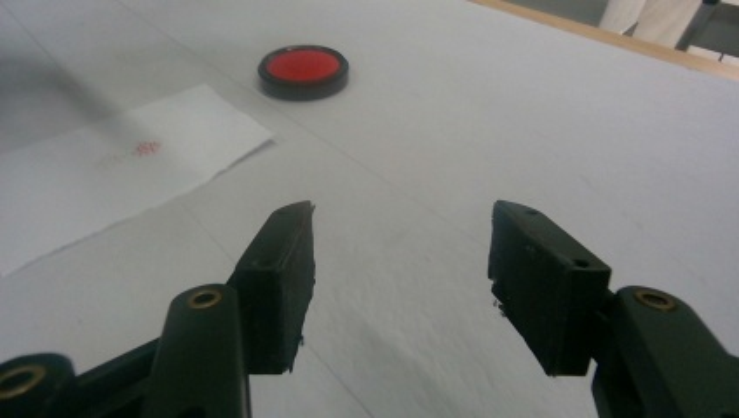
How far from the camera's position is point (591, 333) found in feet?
0.23

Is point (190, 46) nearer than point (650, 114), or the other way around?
point (650, 114)

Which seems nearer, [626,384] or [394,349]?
[626,384]

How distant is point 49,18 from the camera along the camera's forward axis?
36.7cm

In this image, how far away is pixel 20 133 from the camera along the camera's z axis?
24.1 centimetres

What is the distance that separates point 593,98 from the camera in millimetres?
284

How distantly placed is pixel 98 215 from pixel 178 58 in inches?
7.22

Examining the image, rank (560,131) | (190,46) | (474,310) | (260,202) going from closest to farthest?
(474,310) → (260,202) → (560,131) → (190,46)

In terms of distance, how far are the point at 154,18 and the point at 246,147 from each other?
9.87 inches

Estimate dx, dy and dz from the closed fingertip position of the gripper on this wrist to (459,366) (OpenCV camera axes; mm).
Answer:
(25, 53, 29)

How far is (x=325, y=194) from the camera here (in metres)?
0.21

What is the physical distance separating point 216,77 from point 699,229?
0.33 m

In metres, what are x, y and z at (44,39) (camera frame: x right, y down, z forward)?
(-0.289, -0.151, 0.335)

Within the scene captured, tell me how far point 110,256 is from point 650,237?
26.2cm

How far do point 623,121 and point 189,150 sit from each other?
291 mm

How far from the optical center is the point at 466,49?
0.34 m

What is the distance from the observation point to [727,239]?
7.43 inches

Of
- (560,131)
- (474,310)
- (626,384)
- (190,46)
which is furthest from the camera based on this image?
(190,46)

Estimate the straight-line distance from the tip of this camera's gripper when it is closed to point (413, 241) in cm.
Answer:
7.4

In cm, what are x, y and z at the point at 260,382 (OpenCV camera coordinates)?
(-3.9, 6.3, 13.7)

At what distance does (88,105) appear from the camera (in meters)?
0.27

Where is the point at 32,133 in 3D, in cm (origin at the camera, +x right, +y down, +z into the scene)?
(-21.6, -4.8, 24.1)

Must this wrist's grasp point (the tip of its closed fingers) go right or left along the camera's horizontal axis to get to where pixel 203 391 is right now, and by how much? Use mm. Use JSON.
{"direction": "left", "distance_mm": 30}

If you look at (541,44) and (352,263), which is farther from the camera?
(541,44)

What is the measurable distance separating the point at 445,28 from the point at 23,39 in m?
0.39

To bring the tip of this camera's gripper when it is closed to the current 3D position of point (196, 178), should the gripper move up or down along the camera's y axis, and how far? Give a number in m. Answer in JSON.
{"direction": "up", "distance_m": 0.023}

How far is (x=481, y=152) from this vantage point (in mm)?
235
